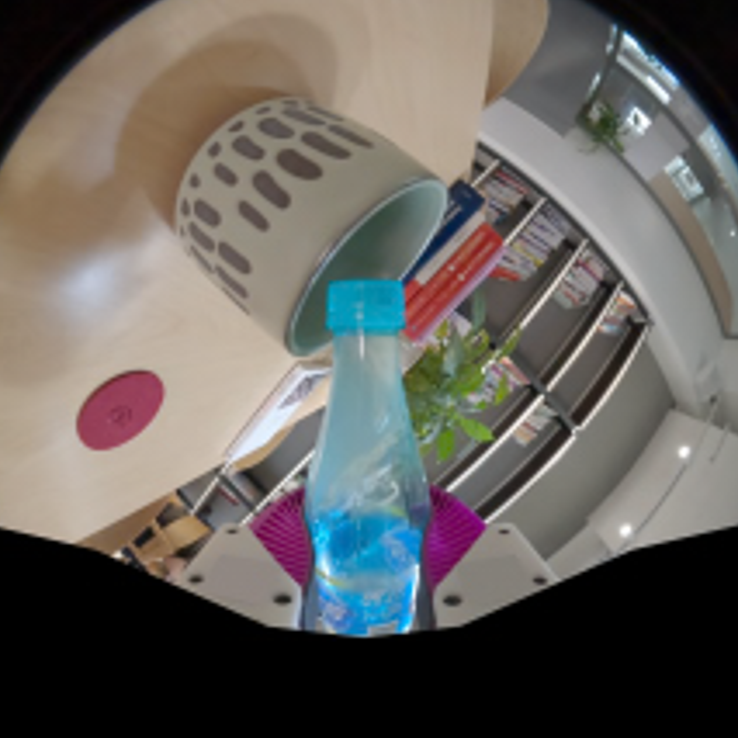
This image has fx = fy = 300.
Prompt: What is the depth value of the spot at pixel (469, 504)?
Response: Around 211.6 centimeters.

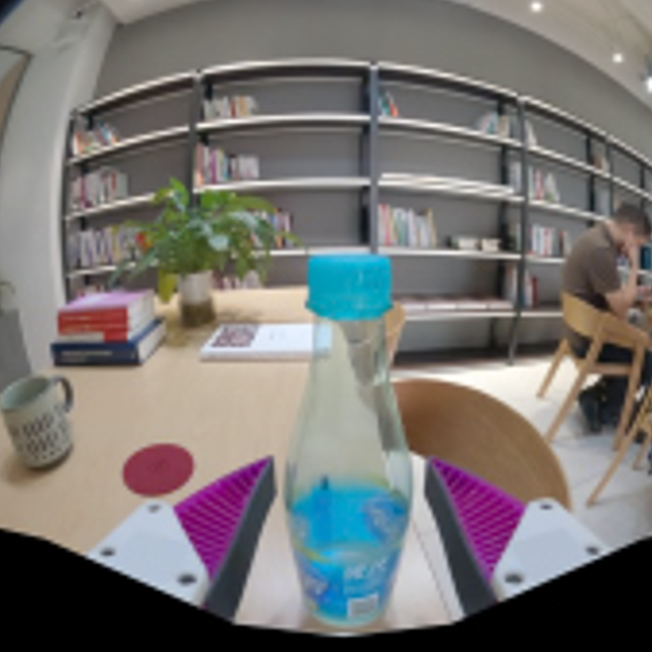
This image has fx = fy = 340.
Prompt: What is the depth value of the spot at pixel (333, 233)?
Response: Around 218.7 centimeters.

